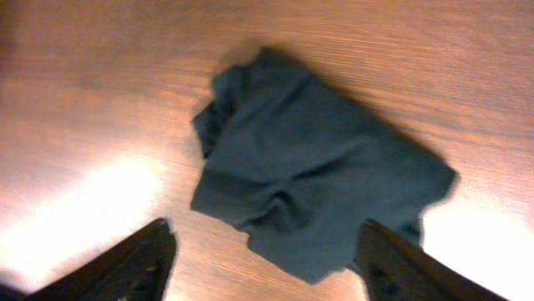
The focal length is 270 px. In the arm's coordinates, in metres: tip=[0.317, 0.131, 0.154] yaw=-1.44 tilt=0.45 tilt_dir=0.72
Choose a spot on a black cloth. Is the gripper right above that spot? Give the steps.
Black cloth: at (312, 168)
Spot straight below the gripper: (306, 184)
Offset right in the picture: about 0.004 m
Offset up in the picture: about 0.014 m
Picture right, in the arm's axes = (cos(yaw), sin(yaw)) = (cos(-1.44), sin(-1.44)) = (0.130, -0.991)
Picture up, in the arm's axes = (-sin(yaw), cos(yaw)) = (0.991, 0.130)
Move = offset right * picture right + offset up * picture up = 0.004 * (0.130, -0.991) + 0.014 * (0.991, 0.130) = (0.014, -0.002) m
Goal = tip + move = (0.317, 0.131) + (0.014, -0.002) = (0.331, 0.129) m
Distance to move = sqrt(0.014^2 + (-0.002)^2) = 0.014 m
Lined up (within 0.02 m)? 0.014 < 0.02, so yes
